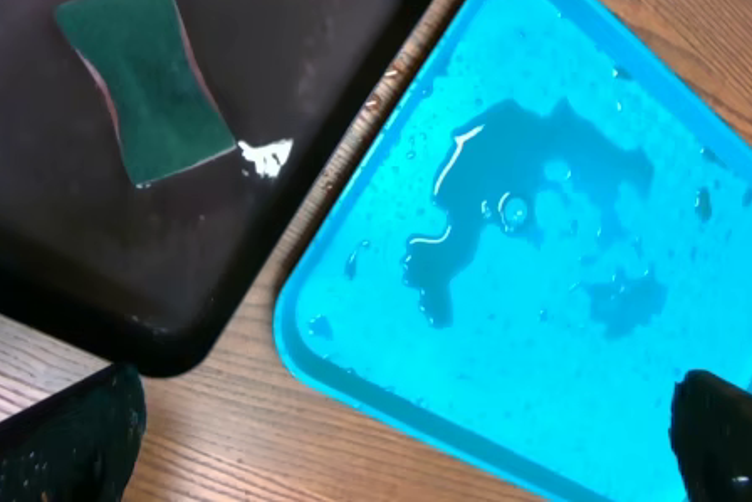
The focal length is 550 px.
Input: How far in front of the end effector tip, along its axis, is the light blue plate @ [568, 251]? A rough figure will do. Write numbers in words.
Output: twenty-six centimetres
Input: Compute the distance between the fingertips and the dark tray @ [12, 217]. A rough figure will do. Write numbers in words.
Output: twenty-seven centimetres
Input: hmm, the light blue plate... left of my hand or right?
Output: right
